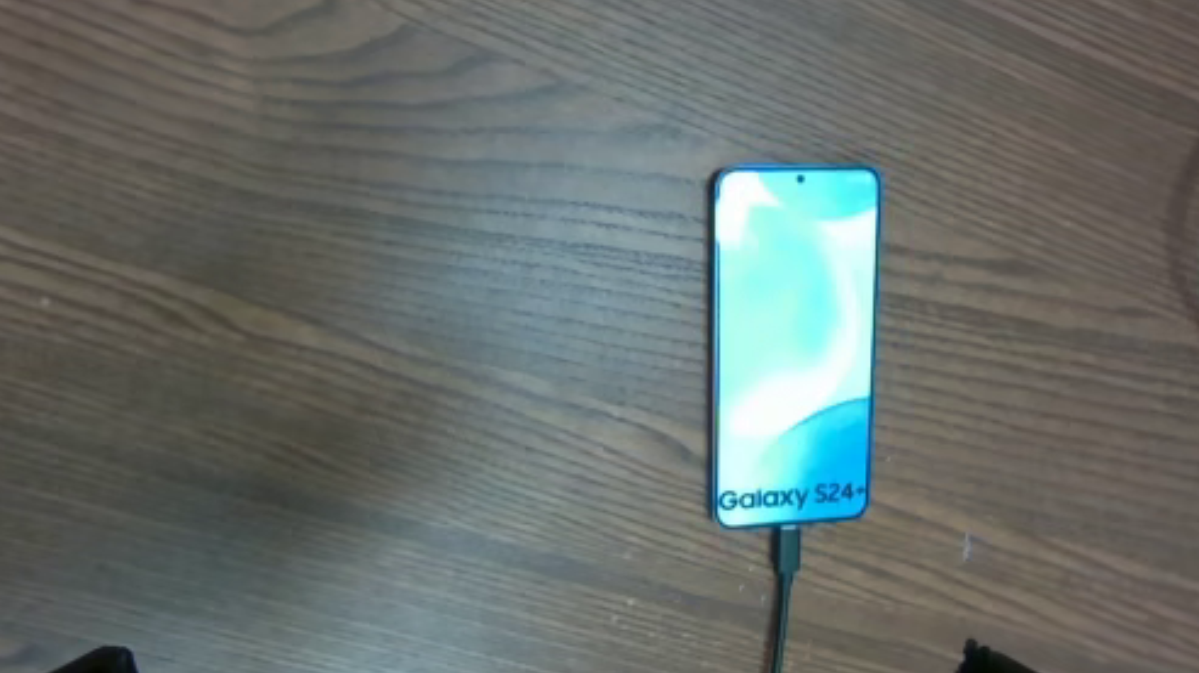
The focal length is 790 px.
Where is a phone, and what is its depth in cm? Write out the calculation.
Position in the image: (798, 212)
Edge pixels: (796, 166), (796, 523)
Size in pixels = 523 − 166 = 357 px
Actual size ≈ 15.7 cm
Distance from the camera = focal length × actual size / size in pixels = 790 × 15.7 / 357 = 34.7 cm
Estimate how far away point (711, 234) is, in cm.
33.8
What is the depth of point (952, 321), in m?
0.365
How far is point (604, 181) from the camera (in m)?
0.329
